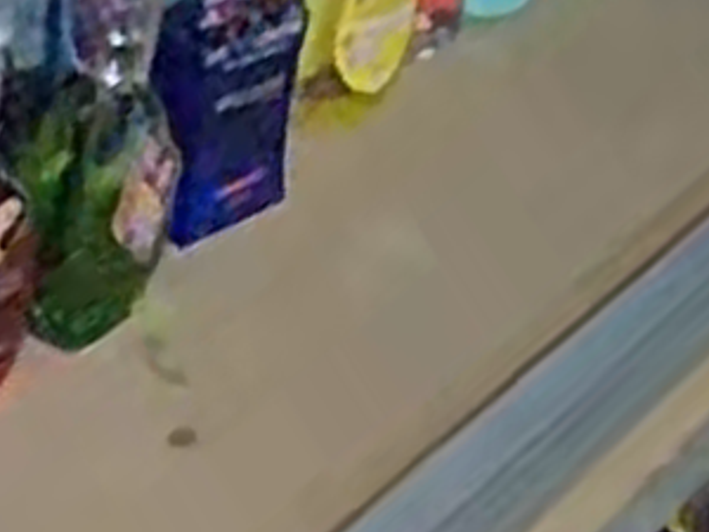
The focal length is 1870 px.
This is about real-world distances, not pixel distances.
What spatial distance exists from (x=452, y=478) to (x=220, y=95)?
0.195 metres

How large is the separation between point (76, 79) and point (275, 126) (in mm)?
103

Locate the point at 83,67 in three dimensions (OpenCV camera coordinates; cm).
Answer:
(-7.7, -5.6, 52.3)

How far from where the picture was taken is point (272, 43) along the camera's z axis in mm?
598

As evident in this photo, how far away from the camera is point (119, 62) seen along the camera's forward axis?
523 mm

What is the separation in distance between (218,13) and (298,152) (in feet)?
0.291

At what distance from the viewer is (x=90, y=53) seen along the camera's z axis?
52.2 cm

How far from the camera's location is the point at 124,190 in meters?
0.542

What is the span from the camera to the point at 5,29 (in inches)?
20.72

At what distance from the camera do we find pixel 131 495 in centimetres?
51.0

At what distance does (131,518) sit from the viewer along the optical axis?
1.662 feet

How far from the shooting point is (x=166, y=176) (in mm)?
547

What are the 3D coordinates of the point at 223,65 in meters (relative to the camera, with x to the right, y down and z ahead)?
(-0.042, -0.064, 0.592)

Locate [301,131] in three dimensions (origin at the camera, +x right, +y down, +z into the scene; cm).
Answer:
(-1.9, -4.9, 67.3)

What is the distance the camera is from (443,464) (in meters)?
0.441
